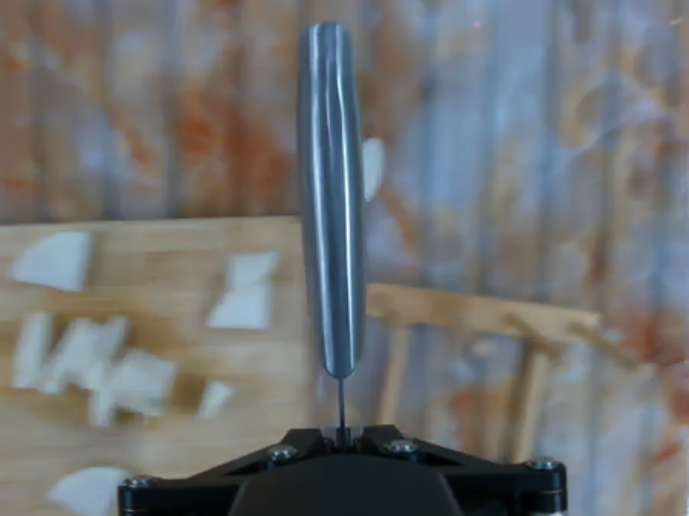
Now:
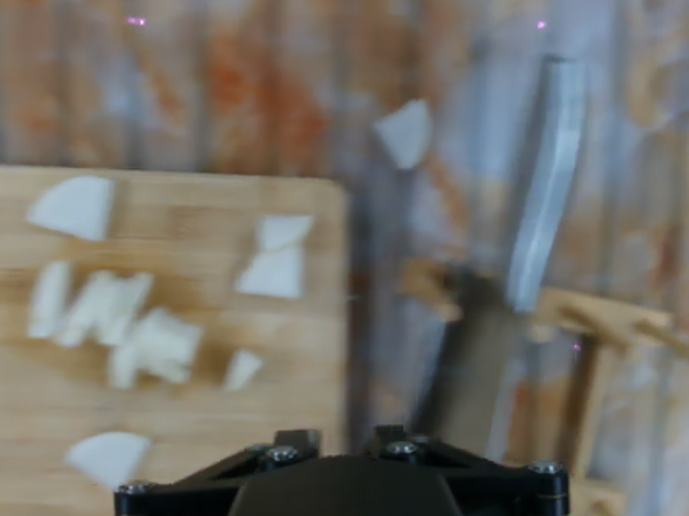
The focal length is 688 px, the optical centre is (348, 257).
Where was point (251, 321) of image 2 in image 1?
[222, 353]
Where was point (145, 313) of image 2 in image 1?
[122, 355]
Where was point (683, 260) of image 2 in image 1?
[612, 264]
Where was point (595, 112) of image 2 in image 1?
[524, 138]
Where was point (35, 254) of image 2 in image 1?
[17, 307]
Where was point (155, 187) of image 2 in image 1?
[128, 236]
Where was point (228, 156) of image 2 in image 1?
[194, 201]
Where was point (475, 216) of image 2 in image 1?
[425, 239]
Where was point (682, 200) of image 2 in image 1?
[606, 212]
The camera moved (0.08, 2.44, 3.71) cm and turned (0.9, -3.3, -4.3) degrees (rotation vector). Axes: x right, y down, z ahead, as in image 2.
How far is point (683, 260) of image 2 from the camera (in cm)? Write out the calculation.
Same point in image 1: (612, 264)
Lens distortion: small
With the camera's turn undone = (612, 264) rotated by (-0.9, 3.3, 4.3) degrees = (657, 297)
Parallax in y = 297 − 260 = 37 px
Pixels from centre = 297 − 257 = 40 px
Depth = (focal length × move down − pixels from centre × move ahead) ÷ parallax = (688 × 2.44 − 40 × 3.71) ÷ 37 = (1678.72 − 148.4) ÷ 37 = 1530.32 ÷ 37 = 41.4 cm
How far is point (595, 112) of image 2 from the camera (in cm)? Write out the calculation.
Same point in image 1: (524, 138)
Lens distortion: small
With the camera's turn undone = (524, 138) rotated by (-0.9, 3.3, 4.3) degrees = (575, 162)
Parallax in y = 162 − 112 = 50 px
Pixels from centre = 162 − 257 = -95 px
Depth = (focal length × move down − pixels from centre × move ahead) ÷ parallax = (688 × 2.44 − (-95) × 3.71) ÷ 50 = (1678.72 − (-352.45)) ÷ 50 = 2031.17 ÷ 50 = 40.6 cm
